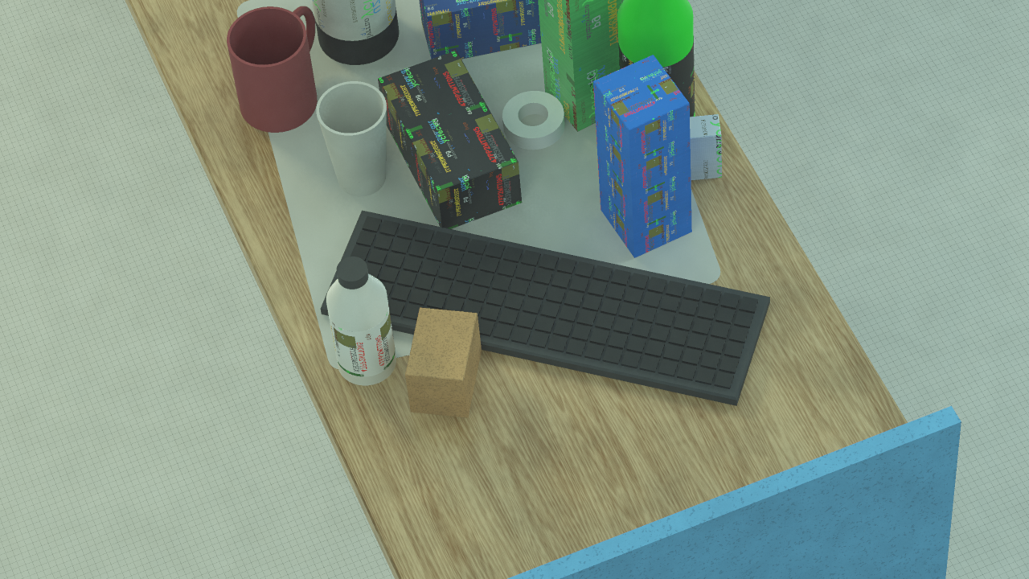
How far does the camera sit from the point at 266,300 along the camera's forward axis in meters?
3.246

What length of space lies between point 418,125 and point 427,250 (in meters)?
0.133

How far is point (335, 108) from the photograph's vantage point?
325.7 cm

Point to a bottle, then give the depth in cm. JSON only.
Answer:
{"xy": [361, 324], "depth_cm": 307.2}

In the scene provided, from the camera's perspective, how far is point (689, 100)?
325.0 cm

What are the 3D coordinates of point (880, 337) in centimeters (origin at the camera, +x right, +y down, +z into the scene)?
(47.9, 6.3, 414.6)

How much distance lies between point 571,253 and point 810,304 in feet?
0.821

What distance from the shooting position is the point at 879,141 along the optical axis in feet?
14.243

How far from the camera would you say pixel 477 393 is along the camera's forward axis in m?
3.142

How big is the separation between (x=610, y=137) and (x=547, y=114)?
0.710 ft

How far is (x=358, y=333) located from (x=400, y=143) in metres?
0.301

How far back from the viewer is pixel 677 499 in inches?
120.24

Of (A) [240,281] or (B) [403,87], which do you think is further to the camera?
(A) [240,281]

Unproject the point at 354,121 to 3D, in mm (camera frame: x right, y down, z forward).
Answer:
(-166, -174, 3281)

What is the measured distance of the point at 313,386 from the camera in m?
3.158

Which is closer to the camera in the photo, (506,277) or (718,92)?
(506,277)

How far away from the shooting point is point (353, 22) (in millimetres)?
3350

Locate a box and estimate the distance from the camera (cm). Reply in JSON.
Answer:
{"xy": [443, 363], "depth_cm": 308.5}

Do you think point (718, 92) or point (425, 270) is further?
point (718, 92)
